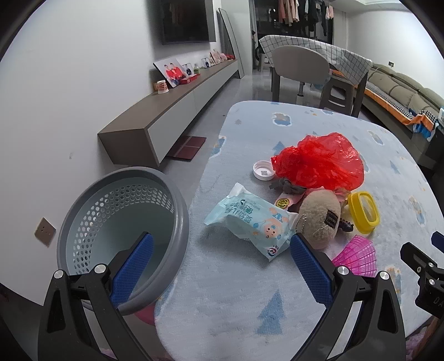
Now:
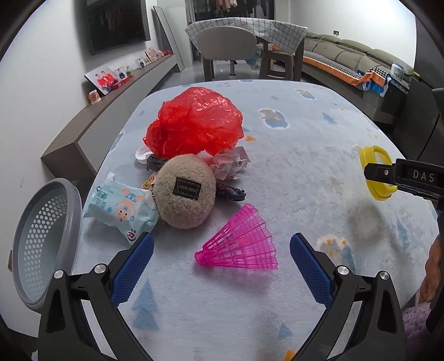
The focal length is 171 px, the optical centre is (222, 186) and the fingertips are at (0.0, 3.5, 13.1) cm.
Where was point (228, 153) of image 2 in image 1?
[344, 192]
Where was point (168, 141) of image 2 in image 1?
[304, 170]
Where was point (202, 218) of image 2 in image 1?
[329, 242]
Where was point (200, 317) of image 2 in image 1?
[316, 319]
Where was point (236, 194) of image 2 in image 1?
[350, 227]
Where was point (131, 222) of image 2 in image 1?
[278, 240]
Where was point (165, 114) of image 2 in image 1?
[308, 147]
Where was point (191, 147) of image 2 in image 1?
[322, 181]
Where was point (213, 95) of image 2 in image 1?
[350, 145]
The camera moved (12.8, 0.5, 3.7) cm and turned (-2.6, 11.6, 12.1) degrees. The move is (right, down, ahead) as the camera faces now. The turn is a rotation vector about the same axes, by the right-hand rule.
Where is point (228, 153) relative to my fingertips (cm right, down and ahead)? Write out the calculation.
Match in image 1: (344, 192)
Lens distortion: too large to triangulate
Estimated depth ≈ 20.4 cm
Right of the camera = (x − centre x) × depth / focal length = (228 − 222) × 20.4 / 171 = 0.7 cm
Down from the camera = (y − centre y) × depth / focal length = (153 − 186) × 20.4 / 171 = -3.9 cm
Offset = (right, down, depth) − fingertips = (0.7, -3.9, 20.4) − (0.0, 3.5, 13.1) = (0.7, -7.4, 7.3) cm
Is that point where the fingertips would close? no
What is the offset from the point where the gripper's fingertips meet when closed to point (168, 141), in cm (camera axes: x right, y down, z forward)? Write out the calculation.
Match in image 1: (304, 170)
Lens distortion: too large to triangulate
Estimated depth ≈ 19.9 cm
Right of the camera ≈ -6.7 cm
Down from the camera ≈ -5.5 cm
Offset = (right, down, depth) − fingertips = (-6.7, -5.5, 19.9) − (0.0, 3.5, 13.1) = (-6.7, -9.0, 6.8) cm
Is that point where the fingertips would close? no
